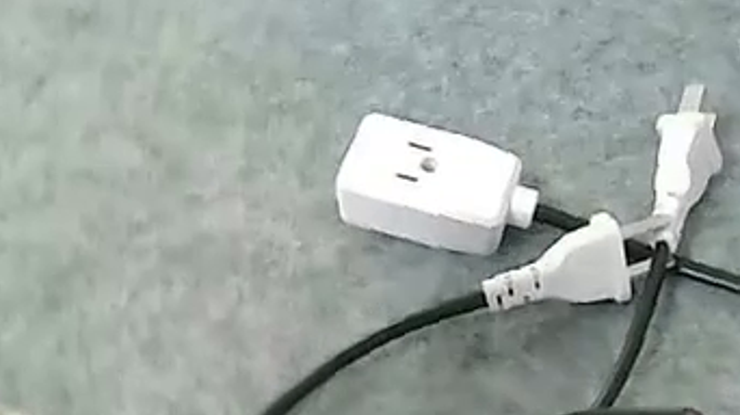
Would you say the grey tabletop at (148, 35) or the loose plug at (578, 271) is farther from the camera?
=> The grey tabletop.
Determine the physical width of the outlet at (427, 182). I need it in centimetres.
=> 3.3 centimetres.
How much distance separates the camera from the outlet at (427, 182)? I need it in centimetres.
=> 27.5 centimetres.
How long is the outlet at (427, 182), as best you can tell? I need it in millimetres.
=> 51 millimetres.
